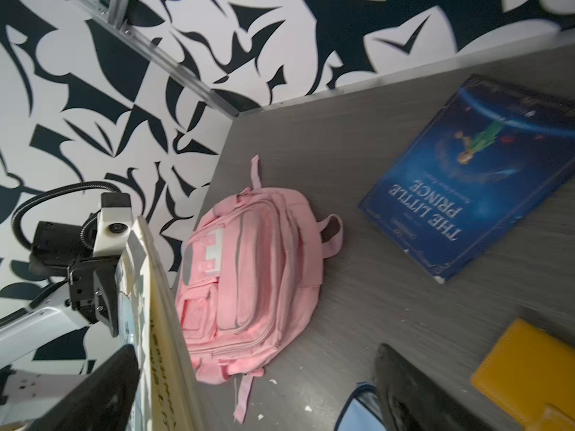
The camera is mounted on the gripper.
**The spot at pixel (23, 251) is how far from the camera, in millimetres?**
551 millimetres.

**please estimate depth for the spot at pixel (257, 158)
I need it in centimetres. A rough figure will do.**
65 centimetres.

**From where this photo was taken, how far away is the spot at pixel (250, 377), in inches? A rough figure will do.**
18 inches.

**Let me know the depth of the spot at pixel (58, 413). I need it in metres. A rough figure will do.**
0.06 metres.

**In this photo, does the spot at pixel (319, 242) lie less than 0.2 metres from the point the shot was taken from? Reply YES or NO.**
NO.

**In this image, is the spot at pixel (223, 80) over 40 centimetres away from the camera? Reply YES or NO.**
YES.

